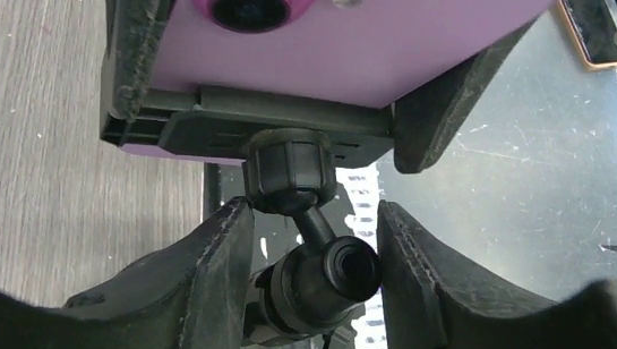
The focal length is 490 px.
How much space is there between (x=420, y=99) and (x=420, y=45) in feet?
0.09

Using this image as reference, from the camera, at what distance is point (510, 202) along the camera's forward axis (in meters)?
0.44

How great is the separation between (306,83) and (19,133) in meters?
0.27

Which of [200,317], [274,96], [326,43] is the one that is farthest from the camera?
[274,96]

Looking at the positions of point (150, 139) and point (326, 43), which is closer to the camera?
point (326, 43)

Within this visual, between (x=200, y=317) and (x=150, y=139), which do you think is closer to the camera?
(x=200, y=317)

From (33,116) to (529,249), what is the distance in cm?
40.6

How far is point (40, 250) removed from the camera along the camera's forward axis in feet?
1.00

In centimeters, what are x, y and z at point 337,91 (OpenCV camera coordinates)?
(0.8, -2.2, 13.0)

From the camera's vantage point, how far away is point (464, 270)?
0.293 ft

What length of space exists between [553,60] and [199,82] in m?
0.51

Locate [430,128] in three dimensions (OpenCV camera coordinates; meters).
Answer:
(0.033, -0.012, 0.129)

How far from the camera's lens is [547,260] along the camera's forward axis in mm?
434

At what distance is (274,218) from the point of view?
0.36 meters

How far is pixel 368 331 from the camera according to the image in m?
0.36

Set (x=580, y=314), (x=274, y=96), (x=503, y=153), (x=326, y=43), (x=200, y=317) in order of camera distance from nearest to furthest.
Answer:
(x=580, y=314)
(x=200, y=317)
(x=326, y=43)
(x=274, y=96)
(x=503, y=153)

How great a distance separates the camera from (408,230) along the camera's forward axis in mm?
113

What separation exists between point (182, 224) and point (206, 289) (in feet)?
0.86

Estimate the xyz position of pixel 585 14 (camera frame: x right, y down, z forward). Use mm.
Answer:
(327, -189, 554)

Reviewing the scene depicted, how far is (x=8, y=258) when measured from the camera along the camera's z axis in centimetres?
29.7

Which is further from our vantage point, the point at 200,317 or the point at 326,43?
the point at 326,43

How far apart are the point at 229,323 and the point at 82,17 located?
1.069ft

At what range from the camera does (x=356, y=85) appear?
12.6 centimetres
